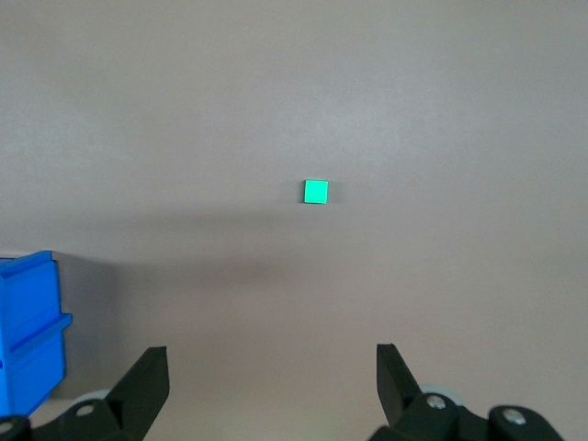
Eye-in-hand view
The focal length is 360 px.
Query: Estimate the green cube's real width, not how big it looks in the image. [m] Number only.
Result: 0.037
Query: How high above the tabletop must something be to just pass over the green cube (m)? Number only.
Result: 0.028
